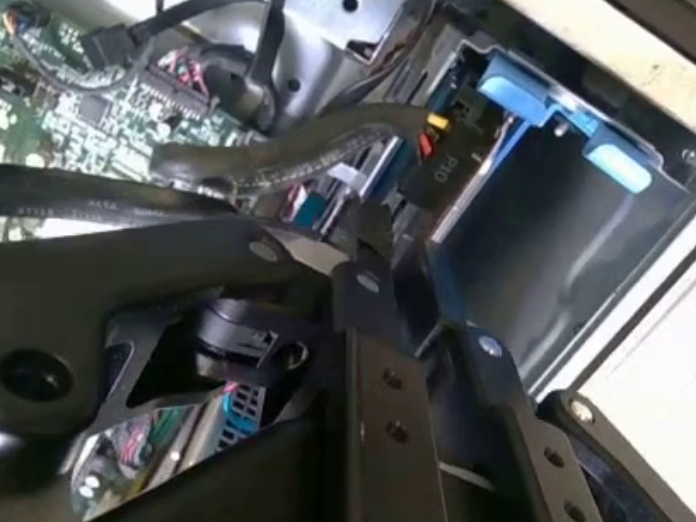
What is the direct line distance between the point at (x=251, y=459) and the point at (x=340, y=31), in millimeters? roughly 163 mm
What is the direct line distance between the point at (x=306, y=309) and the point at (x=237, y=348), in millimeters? roughly 13 mm
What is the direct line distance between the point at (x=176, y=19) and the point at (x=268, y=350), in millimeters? roughly 208 mm
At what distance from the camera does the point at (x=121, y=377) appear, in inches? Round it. roughly 4 in
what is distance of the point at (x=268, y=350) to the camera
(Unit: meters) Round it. roughly 0.11 m
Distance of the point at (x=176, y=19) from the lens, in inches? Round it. roughly 11 in
